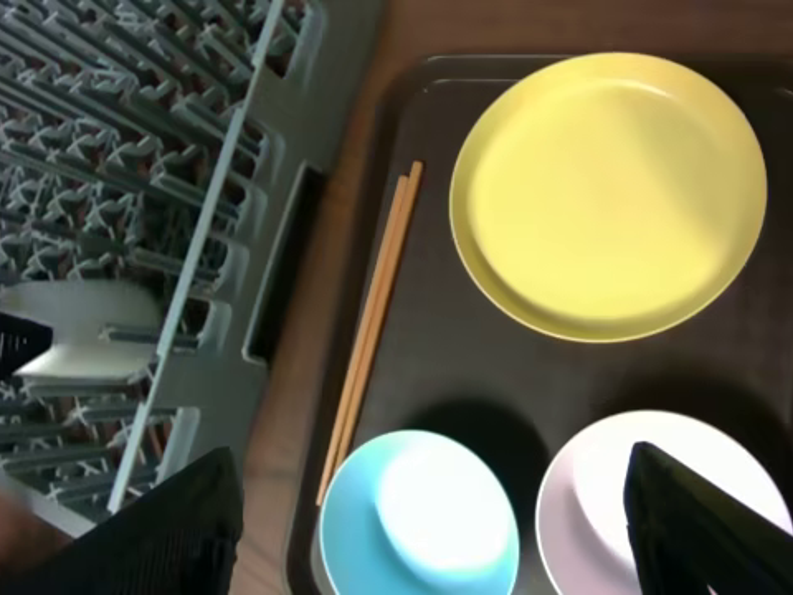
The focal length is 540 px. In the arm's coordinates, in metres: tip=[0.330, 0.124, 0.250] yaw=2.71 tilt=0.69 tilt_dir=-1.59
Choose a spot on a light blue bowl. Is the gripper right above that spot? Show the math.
Light blue bowl: at (370, 567)
Spot straight below the gripper: (554, 428)
Error right in the picture: about -0.115 m
Error up in the picture: about -0.088 m
Picture right, in the arm's axes = (cos(yaw), sin(yaw)) = (cos(2.71), sin(2.71)) = (-0.908, 0.418)
Picture up, in the arm's axes = (-sin(yaw), cos(yaw)) = (-0.418, -0.908)
Move = error right * picture right + error up * picture up = -0.115 * (-0.908, 0.418) + (-0.088) * (-0.418, -0.908) = (0.141, 0.032) m
Target = tip + move = (0.330, 0.124) + (0.141, 0.032) = (0.471, 0.156) m
Length of the move = sqrt(0.141^2 + 0.032^2) = 0.145 m
Lined up (within 0.02 m)? 0.145 >= 0.02, so no
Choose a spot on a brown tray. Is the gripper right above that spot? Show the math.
Brown tray: at (496, 385)
Spot straight below the gripper: (554, 428)
Error right in the picture: about -0.036 m
Error up in the picture: about 0.026 m
Picture right, in the arm's axes = (cos(yaw), sin(yaw)) = (cos(2.71), sin(2.71)) = (-0.908, 0.418)
Picture up, in the arm's axes = (-sin(yaw), cos(yaw)) = (-0.418, -0.908)
Move = error right * picture right + error up * picture up = -0.036 * (-0.908, 0.418) + 0.026 * (-0.418, -0.908) = (0.022, -0.039) m
Target = tip + move = (0.330, 0.124) + (0.022, -0.039) = (0.352, 0.085) m
Length of the move = sqrt(0.022^2 + (-0.039)^2) = 0.045 m
Lined up (within 0.02 m)? 0.045 >= 0.02, so no
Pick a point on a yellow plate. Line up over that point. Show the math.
Yellow plate: at (610, 182)
Spot straight below the gripper: (554, 428)
Error right in the picture: about 0.042 m
Error up in the picture: about 0.155 m
Picture right, in the arm's axes = (cos(yaw), sin(yaw)) = (cos(2.71), sin(2.71)) = (-0.908, 0.418)
Picture up, in the arm's axes = (-sin(yaw), cos(yaw)) = (-0.418, -0.908)
Move = error right * picture right + error up * picture up = 0.042 * (-0.908, 0.418) + 0.155 * (-0.418, -0.908) = (-0.103, -0.123) m
Target = tip + move = (0.330, 0.124) + (-0.103, -0.123) = (0.227, 0.001) m
Length of the move = sqrt((-0.103)^2 + (-0.123)^2) = 0.160 m
Lined up before the move (within 0.02 m)? 0.160 >= 0.02, so no
